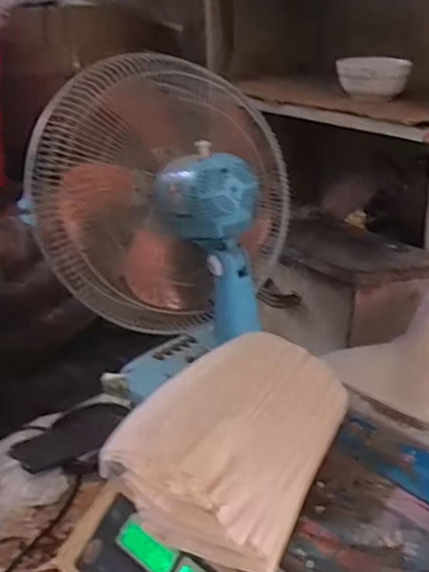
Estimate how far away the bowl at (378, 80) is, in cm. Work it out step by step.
Edge pixels: (336, 69), (411, 69)
True size ≈ 16.0 cm
Apparent size = 411 − 336 = 75 px
Focal length ≈ 590 px
Depth = focal length × true size / apparent size = 590 × 16.0 / 75 = 125.9 cm
